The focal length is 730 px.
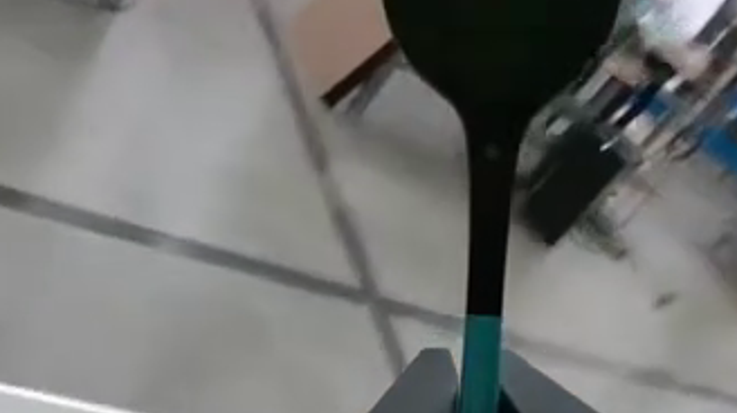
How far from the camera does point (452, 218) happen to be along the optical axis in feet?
10.22

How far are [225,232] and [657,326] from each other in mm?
2256

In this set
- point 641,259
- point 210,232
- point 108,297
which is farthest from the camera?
point 641,259

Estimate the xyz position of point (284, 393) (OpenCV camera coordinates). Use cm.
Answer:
(-19.3, 43.6, 167.6)

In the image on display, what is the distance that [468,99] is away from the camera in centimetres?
8.8

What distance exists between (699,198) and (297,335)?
12.594ft

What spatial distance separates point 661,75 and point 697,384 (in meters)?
1.82

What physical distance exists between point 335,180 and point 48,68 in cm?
102.9

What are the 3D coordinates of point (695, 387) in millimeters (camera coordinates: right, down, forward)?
(1431, 789, 3057)

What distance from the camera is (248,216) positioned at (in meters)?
2.19

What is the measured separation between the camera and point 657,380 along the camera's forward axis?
2.88m

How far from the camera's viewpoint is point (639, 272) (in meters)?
3.85

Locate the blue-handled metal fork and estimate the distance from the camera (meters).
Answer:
(475, 117), 0.088 meters

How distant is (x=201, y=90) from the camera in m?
2.66

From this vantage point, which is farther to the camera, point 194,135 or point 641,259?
point 641,259

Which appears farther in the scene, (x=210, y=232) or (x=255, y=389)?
(x=210, y=232)

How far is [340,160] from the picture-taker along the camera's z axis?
2.92 m

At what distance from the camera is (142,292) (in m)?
1.67
